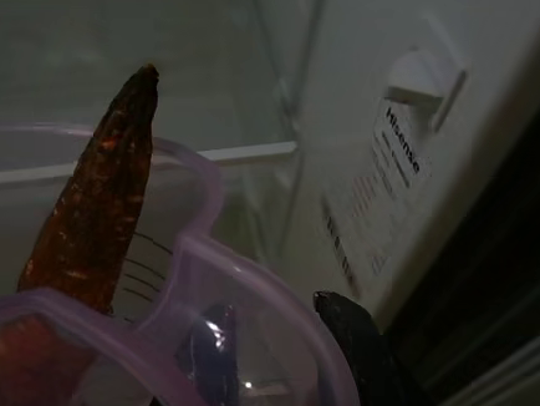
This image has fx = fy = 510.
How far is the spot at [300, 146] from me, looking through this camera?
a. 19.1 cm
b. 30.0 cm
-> b.
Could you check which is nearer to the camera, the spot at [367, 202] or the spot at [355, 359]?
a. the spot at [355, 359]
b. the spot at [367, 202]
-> a.
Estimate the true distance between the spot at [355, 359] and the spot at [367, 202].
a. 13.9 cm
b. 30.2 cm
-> a.
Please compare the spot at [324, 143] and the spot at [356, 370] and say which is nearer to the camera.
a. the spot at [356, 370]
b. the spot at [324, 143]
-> a.
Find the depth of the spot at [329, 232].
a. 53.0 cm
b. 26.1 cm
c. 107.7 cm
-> b.
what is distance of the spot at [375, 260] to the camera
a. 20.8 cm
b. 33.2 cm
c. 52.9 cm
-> a.
